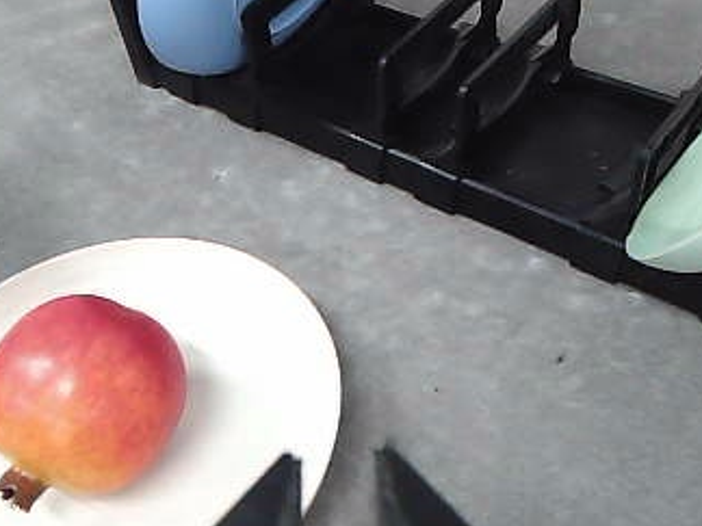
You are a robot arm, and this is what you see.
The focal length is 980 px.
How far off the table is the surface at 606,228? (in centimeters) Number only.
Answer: 2.1
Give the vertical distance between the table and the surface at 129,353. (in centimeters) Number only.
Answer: 6.7
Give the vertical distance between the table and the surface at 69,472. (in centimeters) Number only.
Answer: 4.4
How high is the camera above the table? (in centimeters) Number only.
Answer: 35.7
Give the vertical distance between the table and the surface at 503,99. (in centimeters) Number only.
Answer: 2.6
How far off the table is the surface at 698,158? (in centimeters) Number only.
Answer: 2.7
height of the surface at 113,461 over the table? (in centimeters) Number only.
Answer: 4.3
